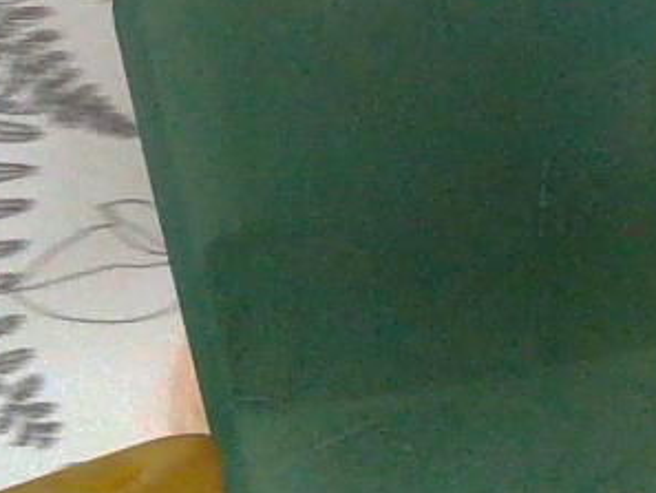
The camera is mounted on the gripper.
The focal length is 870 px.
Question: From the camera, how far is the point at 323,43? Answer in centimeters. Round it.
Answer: 10

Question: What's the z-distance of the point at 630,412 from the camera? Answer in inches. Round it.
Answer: 4

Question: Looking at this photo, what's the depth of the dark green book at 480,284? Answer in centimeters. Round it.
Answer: 10

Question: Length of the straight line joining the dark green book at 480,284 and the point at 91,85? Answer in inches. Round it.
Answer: 2

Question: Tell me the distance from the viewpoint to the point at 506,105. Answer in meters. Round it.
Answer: 0.09

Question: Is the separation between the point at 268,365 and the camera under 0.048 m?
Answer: no

